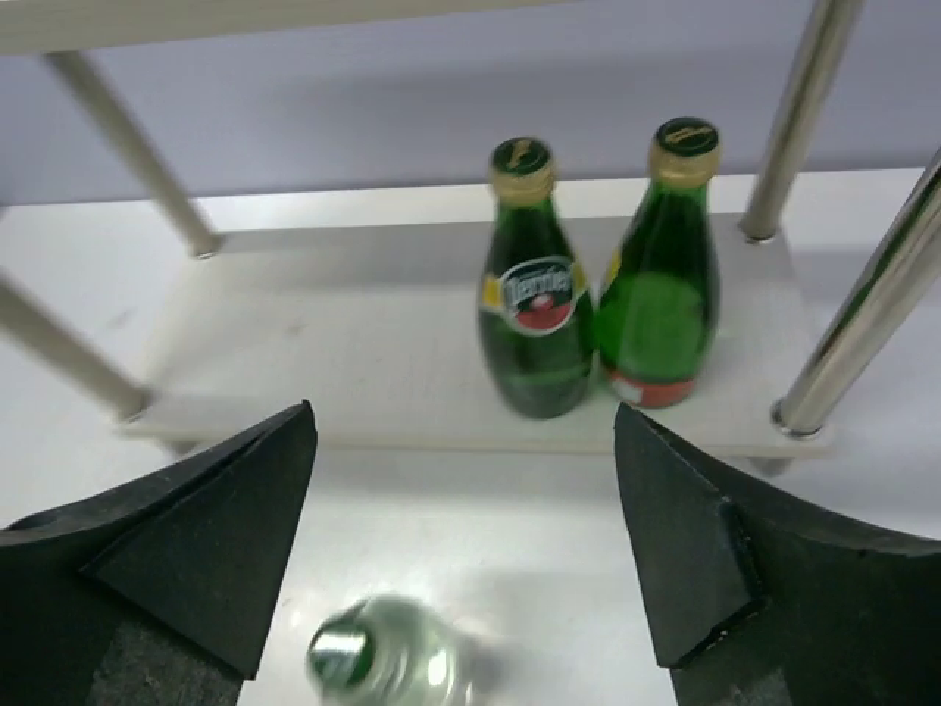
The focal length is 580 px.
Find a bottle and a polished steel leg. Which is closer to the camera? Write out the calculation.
Bottle: pixel (657, 308), depth: about 29.4 cm
Polished steel leg: pixel (802, 116), depth: about 34.6 cm
Compare the depths: 29.4 < 34.6
Answer: bottle
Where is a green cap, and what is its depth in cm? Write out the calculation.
Location: (341, 653)
Opposite edges: (317, 630), (364, 677)
Size in the image = sqrt((364 - 317)^2 + (677 - 630)^2) = 66 px
True size: about 2.5 cm
Depth = focal length * true size / size in the image = 580 * 2.5 / 66 = 22.0 cm
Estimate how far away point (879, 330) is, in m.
0.26
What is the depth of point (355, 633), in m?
0.22
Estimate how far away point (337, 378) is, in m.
0.42
